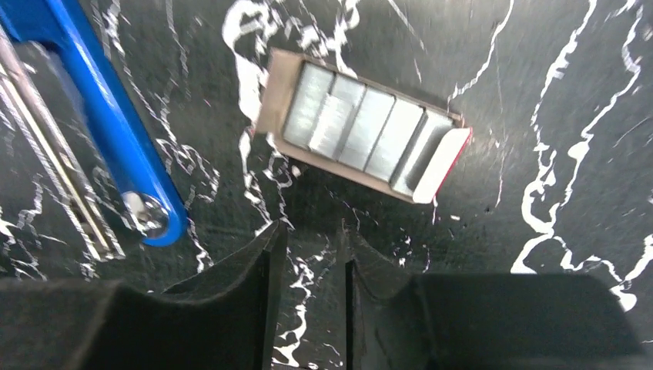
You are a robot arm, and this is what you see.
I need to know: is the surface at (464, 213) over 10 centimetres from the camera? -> yep
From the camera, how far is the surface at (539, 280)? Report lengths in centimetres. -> 3.4 centimetres
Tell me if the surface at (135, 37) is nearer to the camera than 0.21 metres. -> yep
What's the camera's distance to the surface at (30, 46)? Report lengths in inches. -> 5.2 inches
